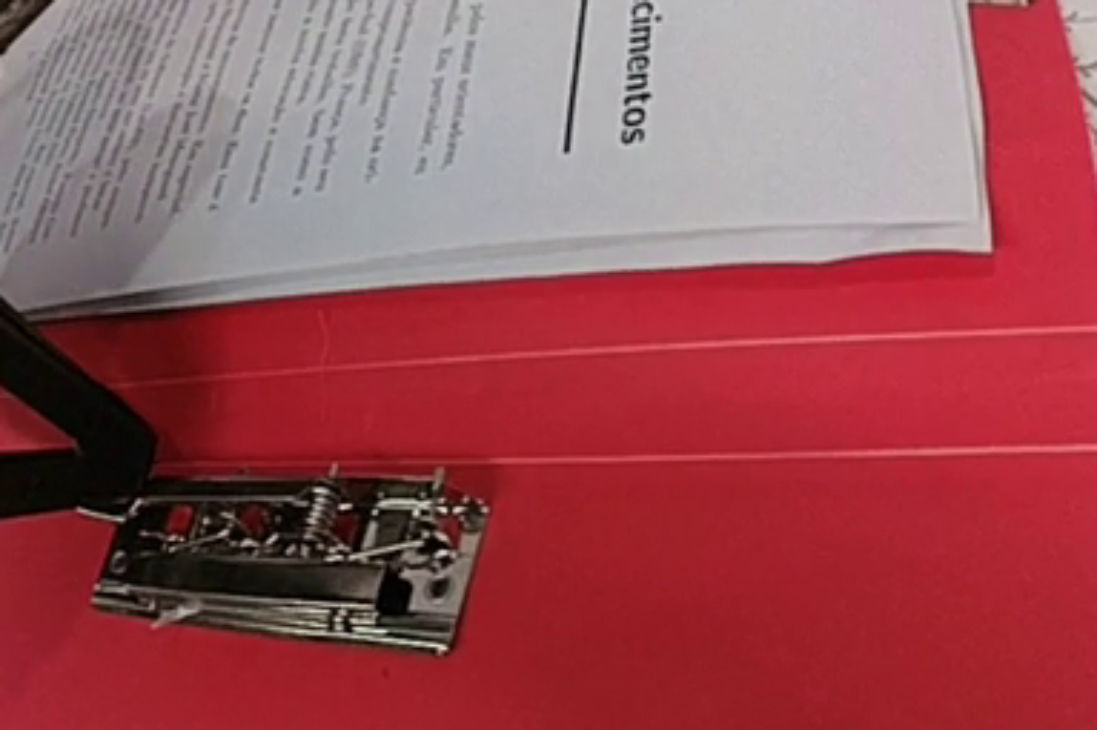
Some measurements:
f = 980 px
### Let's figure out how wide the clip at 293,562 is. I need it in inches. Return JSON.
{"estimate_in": 1.2}

